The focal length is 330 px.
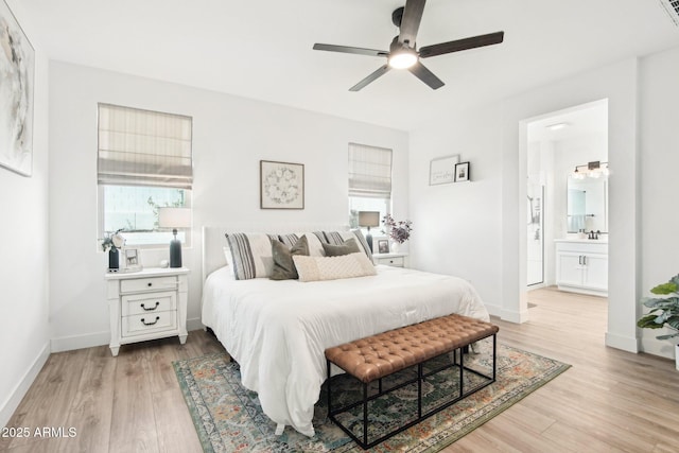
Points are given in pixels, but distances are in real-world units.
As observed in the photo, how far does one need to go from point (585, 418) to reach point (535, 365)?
752 millimetres

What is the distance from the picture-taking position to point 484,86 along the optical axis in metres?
3.74

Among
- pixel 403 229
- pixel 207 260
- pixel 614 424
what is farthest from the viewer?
pixel 403 229

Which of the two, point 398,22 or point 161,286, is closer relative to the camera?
point 398,22

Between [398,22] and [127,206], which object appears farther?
[127,206]

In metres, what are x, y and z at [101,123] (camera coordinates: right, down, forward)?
(-2.40, -1.04, 3.33)

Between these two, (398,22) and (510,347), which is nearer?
(398,22)

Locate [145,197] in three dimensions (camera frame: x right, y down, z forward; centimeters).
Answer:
(-210, -31, 359)

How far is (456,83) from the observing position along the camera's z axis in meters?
3.66

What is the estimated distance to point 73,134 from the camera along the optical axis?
10.5 feet

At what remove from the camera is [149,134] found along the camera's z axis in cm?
354

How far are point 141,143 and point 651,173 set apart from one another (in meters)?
5.04

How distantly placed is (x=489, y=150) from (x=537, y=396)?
3.06 m

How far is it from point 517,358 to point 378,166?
3342 mm

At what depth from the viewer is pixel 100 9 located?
2.38 metres

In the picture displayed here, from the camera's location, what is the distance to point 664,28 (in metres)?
2.63

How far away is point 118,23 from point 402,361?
126 inches

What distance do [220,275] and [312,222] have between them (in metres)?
1.57

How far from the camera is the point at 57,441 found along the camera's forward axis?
72.6 inches

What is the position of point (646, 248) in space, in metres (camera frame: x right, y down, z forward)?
(2.89, 0.21, 3.11)

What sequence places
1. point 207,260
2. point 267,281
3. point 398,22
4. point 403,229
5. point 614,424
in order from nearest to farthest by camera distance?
point 614,424 → point 398,22 → point 267,281 → point 207,260 → point 403,229

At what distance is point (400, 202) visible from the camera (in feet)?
18.1

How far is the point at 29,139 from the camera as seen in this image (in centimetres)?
247
